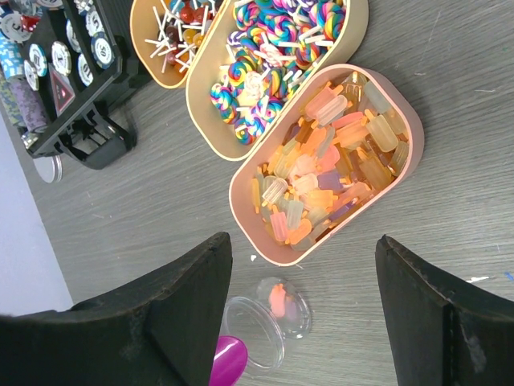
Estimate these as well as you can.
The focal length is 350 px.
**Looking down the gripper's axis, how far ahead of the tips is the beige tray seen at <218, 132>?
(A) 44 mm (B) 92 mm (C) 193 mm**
(C)

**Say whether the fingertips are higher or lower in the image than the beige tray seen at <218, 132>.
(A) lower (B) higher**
(A)

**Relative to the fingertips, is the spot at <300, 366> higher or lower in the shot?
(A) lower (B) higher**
(A)

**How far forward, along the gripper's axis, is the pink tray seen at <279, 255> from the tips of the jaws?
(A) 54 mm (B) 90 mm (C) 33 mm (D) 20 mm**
(B)

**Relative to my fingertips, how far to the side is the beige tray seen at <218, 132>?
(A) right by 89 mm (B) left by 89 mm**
(B)

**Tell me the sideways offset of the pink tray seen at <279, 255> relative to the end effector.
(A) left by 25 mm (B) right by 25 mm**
(A)

